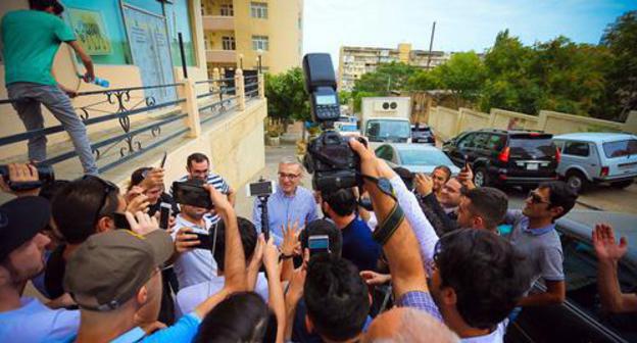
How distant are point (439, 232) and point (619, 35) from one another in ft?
55.8

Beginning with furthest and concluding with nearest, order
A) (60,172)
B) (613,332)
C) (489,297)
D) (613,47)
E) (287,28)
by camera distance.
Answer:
1. (287,28)
2. (613,47)
3. (60,172)
4. (613,332)
5. (489,297)

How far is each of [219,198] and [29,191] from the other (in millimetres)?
1494

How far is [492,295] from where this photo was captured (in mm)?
1055

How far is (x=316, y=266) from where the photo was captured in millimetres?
1295

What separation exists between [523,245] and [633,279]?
750 mm

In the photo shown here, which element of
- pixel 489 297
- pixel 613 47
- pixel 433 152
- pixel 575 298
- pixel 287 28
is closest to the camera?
pixel 489 297

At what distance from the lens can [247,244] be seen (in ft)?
5.53

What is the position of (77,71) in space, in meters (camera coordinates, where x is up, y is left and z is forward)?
(1.89, 4.58, 5.34)

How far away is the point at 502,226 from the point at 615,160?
6.74 metres

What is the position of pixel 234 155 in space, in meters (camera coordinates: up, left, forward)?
(0.47, 2.52, 8.43)

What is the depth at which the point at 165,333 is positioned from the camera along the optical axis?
106 cm

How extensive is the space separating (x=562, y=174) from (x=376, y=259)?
882cm

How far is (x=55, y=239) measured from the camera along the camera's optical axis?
1.79 meters

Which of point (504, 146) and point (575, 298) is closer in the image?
point (575, 298)

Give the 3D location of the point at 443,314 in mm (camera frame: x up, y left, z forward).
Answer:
(-619, -540, 1215)

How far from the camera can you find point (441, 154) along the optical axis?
23.3ft

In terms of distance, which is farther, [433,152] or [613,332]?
[433,152]

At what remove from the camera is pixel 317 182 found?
1.43 metres

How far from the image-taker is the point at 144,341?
100 cm

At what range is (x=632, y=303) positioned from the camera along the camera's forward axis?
71.9 inches

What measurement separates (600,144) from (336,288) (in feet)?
30.9

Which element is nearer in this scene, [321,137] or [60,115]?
[321,137]
